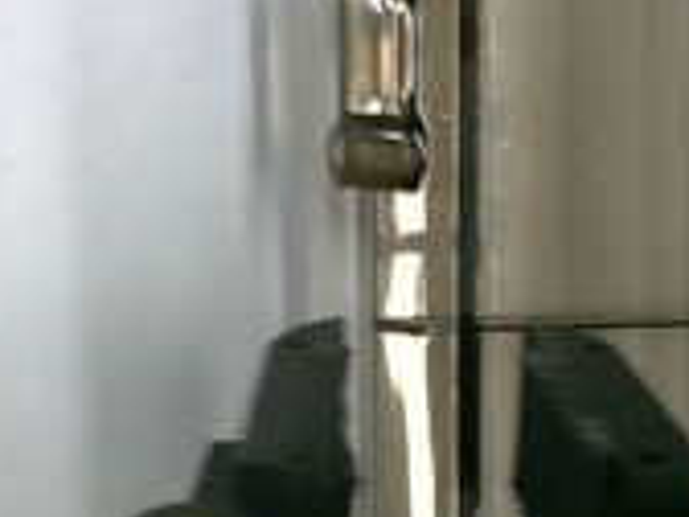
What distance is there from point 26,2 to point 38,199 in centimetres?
2.4

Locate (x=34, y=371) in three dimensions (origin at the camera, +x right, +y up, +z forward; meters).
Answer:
(-0.039, -0.014, 0.113)

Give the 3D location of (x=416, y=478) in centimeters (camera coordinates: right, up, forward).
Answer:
(0.9, -2.7, 10.9)

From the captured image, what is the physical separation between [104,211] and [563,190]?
0.073m

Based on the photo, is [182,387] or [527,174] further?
[527,174]

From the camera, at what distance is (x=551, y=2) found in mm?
147

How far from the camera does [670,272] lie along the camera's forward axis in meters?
0.151

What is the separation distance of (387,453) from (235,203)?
0.041 metres

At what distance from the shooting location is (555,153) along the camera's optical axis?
0.146 meters

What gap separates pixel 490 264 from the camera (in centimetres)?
13.9

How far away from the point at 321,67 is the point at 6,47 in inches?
1.66

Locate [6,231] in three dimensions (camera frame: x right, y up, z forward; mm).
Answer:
(-42, 3, 112)

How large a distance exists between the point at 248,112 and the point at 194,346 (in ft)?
0.108

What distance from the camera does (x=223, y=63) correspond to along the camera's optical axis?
0.125 m

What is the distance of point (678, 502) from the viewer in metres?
0.070

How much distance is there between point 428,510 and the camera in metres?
0.109

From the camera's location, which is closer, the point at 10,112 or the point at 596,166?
the point at 10,112

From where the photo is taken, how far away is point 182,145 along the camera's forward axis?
0.399 feet

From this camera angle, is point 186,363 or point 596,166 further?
point 596,166

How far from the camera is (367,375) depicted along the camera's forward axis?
109mm

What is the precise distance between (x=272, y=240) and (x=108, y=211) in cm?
2.2
